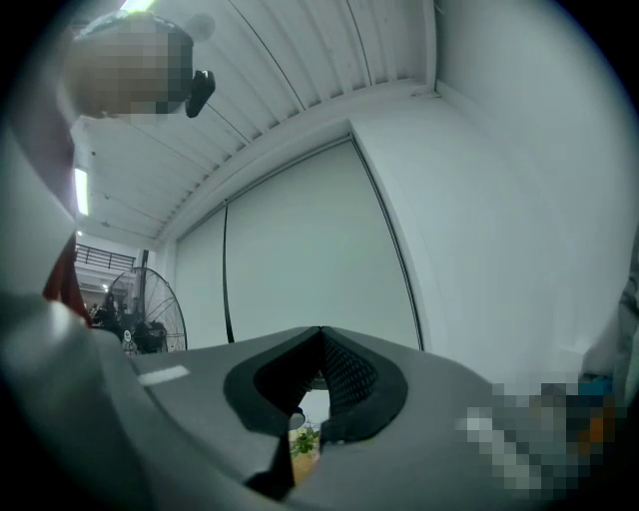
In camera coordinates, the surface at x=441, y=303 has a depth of 61.2 centimeters.
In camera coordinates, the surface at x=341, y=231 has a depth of 110.4 centimeters.
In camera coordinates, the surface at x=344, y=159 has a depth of 123.8 centimeters.
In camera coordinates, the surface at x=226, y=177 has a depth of 152.9 centimeters.
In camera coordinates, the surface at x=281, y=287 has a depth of 119.4 centimeters.
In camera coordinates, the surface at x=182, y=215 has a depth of 188.2 centimeters.
